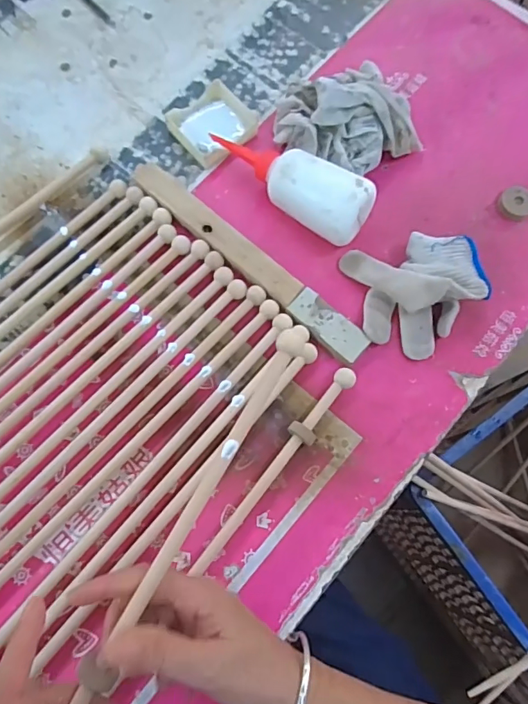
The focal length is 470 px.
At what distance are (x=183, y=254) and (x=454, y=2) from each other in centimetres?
44.1

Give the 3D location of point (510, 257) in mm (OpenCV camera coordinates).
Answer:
(249, -94, 488)

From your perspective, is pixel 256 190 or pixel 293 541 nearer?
pixel 293 541

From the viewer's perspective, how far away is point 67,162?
1.675 ft

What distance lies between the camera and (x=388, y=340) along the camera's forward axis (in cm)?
45.0

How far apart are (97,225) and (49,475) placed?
24.9 centimetres

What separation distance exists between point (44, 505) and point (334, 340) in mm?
299

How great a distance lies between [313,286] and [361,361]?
91 millimetres

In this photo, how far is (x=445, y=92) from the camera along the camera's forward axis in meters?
0.556

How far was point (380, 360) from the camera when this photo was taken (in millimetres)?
447

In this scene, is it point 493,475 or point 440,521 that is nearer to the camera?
point 440,521

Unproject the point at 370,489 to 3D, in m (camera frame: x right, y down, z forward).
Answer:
(0.095, 0.123, 0.409)

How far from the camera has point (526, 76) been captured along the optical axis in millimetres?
557

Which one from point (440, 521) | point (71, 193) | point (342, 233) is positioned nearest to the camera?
point (342, 233)

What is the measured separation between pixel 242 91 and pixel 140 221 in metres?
0.196

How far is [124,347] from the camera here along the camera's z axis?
442mm

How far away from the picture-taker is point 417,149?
0.515m

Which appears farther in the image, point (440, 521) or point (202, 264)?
point (440, 521)

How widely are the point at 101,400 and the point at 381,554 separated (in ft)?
2.622

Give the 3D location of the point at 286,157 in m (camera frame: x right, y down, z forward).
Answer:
(0.021, -0.182, 0.459)

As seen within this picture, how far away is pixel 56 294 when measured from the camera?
17.98 inches

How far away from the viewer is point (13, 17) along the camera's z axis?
568 mm

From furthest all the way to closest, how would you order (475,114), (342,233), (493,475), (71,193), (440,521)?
(493,475)
(440,521)
(475,114)
(71,193)
(342,233)
